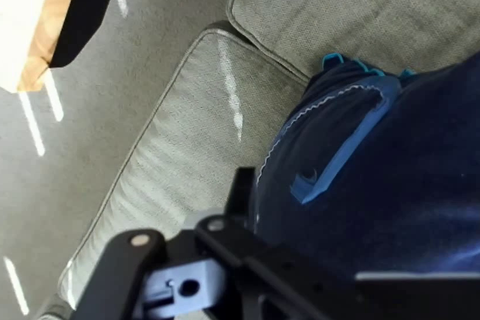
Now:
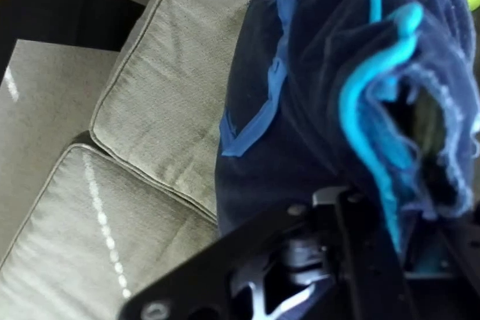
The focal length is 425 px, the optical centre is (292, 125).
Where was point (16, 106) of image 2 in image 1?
[125, 23]
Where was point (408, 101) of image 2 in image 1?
moved
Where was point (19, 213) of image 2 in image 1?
[124, 140]
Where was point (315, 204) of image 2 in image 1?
on the gripper
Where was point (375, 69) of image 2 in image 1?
moved
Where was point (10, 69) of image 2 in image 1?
out of view
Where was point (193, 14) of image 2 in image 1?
out of view
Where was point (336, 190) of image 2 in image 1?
on the gripper
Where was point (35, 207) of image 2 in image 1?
[158, 107]
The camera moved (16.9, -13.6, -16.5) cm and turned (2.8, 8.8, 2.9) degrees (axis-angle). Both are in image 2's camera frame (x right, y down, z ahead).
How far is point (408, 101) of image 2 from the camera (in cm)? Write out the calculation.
Same point in image 1: it moved, so can't triangulate
Estimated depth ≈ 11.2 cm
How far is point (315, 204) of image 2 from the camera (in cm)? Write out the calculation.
Same point in image 1: it moves with the camera, so can't triangulate
Estimated depth ≈ 12.3 cm
